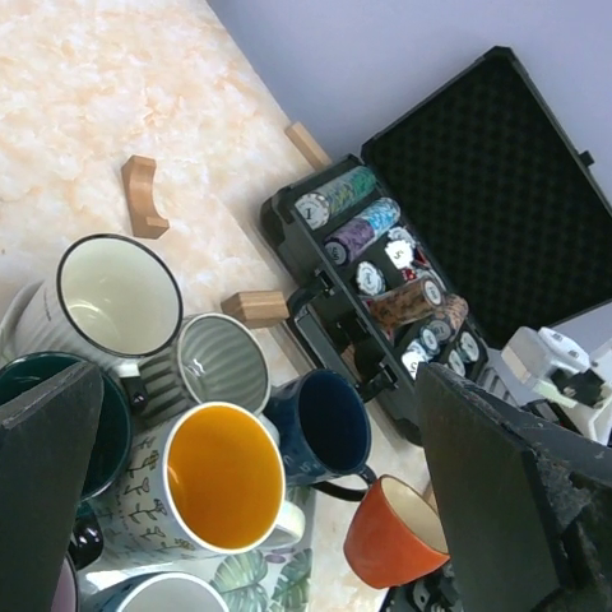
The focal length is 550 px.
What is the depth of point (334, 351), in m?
0.57
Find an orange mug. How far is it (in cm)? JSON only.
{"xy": [395, 541], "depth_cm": 34.3}
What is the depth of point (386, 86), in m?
0.73
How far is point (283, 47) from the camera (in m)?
0.79
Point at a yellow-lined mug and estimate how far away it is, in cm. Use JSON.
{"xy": [193, 504], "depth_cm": 37.5}
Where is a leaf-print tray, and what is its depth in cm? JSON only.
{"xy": [260, 580], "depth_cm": 44.6}
